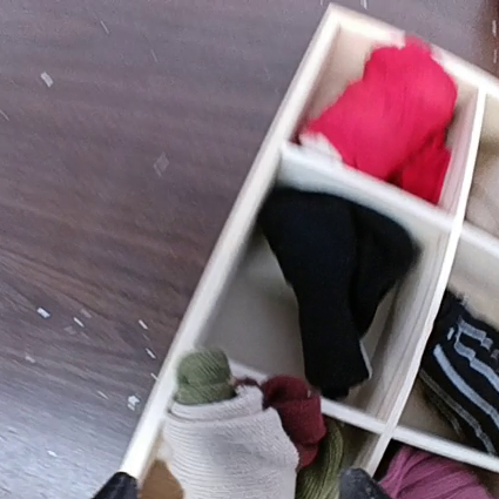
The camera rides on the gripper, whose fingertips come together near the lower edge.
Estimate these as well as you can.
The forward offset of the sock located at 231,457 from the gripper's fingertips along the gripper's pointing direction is 0.025 metres.
